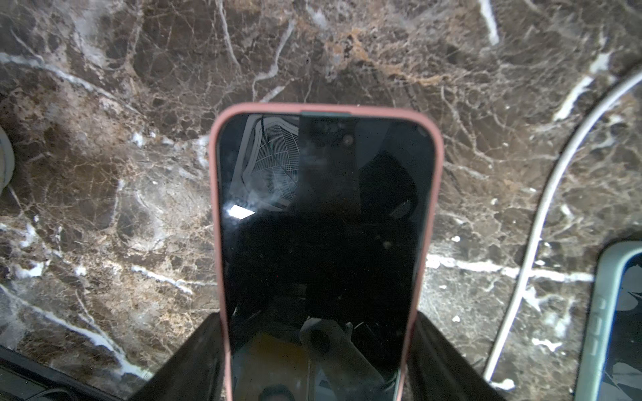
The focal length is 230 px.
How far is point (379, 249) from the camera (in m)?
0.085
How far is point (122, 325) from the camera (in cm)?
16.9
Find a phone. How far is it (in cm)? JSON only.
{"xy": [315, 259], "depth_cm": 8.7}
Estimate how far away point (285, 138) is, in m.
0.082
